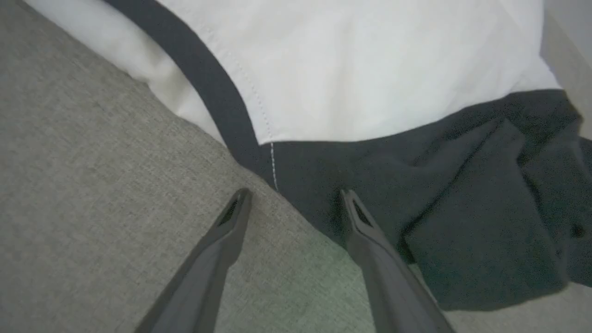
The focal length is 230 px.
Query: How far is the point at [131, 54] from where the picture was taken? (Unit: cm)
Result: 10.3 centimeters
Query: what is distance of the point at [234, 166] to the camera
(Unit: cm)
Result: 11.6 centimeters
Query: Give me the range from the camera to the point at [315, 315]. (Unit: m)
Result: 0.117 meters
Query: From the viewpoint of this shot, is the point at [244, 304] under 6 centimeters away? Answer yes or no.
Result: no
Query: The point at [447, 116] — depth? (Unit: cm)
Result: 13.0 centimeters
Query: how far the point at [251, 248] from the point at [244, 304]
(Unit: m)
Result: 0.027 meters
